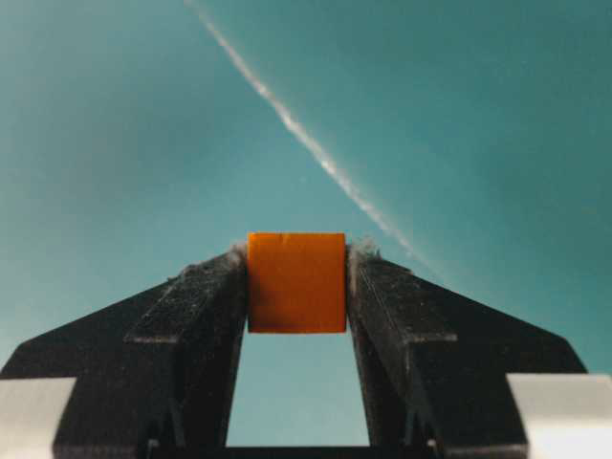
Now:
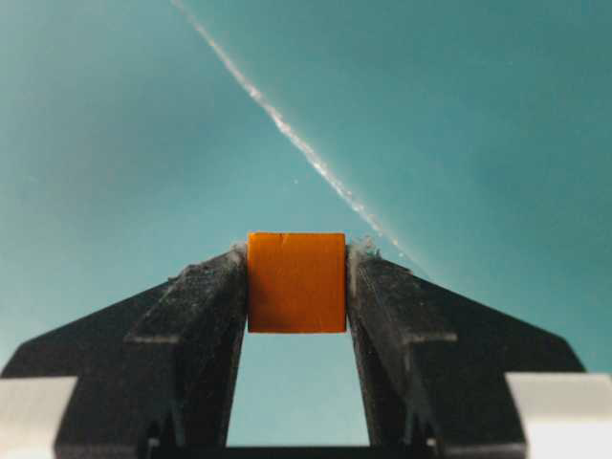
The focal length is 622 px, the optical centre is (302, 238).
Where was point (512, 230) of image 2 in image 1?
[520, 231]
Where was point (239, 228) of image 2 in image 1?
[246, 226]
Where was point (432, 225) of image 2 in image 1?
[440, 225]
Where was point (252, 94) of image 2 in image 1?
[261, 91]
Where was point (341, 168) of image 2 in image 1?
[349, 167]
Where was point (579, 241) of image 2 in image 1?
[587, 242]
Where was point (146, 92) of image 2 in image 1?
[154, 89]
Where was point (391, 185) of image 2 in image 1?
[399, 185]
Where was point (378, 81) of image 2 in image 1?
[386, 80]
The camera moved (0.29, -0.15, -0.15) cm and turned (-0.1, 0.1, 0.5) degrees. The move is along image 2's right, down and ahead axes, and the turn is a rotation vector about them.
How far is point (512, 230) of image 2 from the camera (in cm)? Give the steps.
Same point in image 1: (520, 231)
Lens distortion: small
With the camera's turn undone = (520, 231) rotated by (0.1, -0.1, -0.5) degrees = (519, 228)
Parallax in x = 519 - 512 = 7 px, too small to triangulate
Depth ~ 32.3 cm
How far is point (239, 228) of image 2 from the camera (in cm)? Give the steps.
Same point in image 1: (246, 226)
Lens distortion: small
With the camera's turn undone = (246, 226) rotated by (0.1, -0.1, -0.5) degrees = (245, 225)
Parallax in x = 245 - 239 = 6 px, too small to triangulate
Depth ~ 33.5 cm
